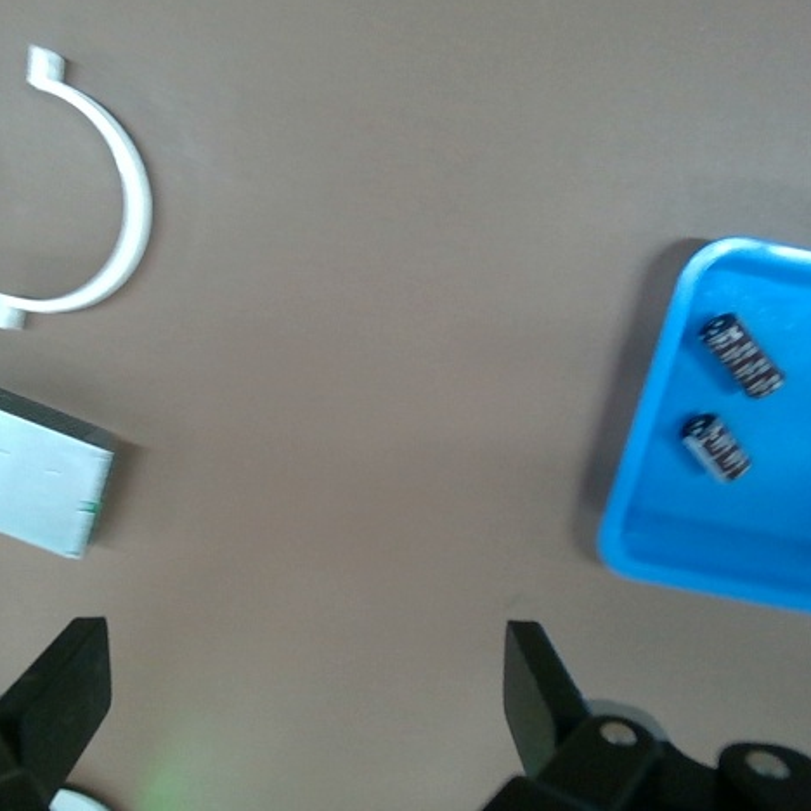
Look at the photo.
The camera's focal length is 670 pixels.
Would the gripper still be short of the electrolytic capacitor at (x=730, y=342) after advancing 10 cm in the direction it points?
yes
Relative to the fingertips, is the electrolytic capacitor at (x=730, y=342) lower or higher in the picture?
higher
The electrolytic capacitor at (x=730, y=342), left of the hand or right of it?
right
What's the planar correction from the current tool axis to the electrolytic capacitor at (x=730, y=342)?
right: 27.9 cm; up: 7.7 cm
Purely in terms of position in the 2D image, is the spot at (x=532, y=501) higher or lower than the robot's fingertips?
higher
